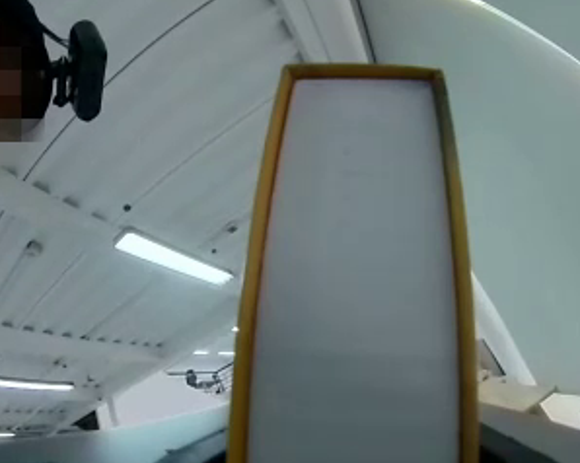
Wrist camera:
Given 2 m, is the surface at [464, 106] nearer the camera than that?

yes

Given 0.6 m, is the surface at [263, 8] nearer the camera than that?

no

Given 4 m, is the surface at [189, 174] nearer the camera than that?

yes

